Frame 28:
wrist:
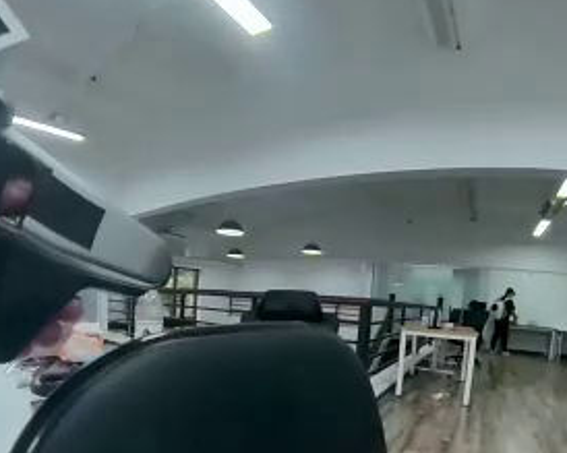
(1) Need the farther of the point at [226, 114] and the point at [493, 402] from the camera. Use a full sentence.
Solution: For the point at [226, 114] versus the point at [493, 402], the deeper object is the point at [226, 114].
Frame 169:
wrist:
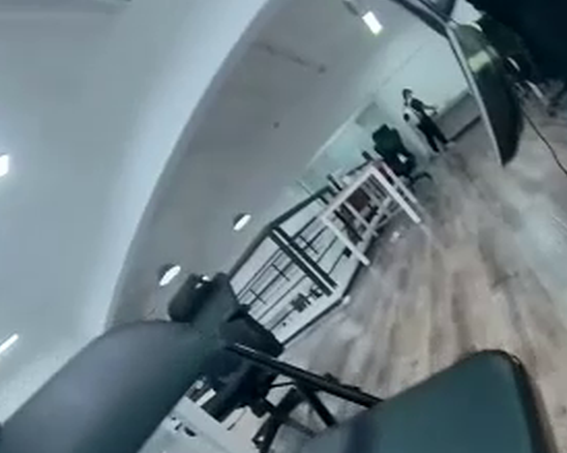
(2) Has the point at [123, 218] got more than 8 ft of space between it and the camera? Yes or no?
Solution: yes
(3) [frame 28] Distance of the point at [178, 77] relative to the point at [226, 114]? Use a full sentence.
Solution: The Euclidean distance from the point at [226, 114] to the point at [178, 77] measures 2.9 ft.
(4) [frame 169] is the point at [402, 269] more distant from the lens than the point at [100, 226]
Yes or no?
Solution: no
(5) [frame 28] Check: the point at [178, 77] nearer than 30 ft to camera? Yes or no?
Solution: yes
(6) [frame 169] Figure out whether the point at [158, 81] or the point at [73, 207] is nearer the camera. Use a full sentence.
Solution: Between the point at [73, 207] and the point at [158, 81], the lens is nearest to the point at [158, 81].
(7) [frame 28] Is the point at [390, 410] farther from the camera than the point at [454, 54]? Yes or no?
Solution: no
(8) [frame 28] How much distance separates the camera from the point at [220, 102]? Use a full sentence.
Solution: The distance between the lens and the point at [220, 102] is 14.7 ft.
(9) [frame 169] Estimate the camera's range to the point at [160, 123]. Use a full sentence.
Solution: The camera sees the point at [160, 123] at a depth of 10.9 ft.
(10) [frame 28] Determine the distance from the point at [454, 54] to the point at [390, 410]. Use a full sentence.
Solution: A straight line from the point at [454, 54] to the point at [390, 410] would be 11.6 ft long.
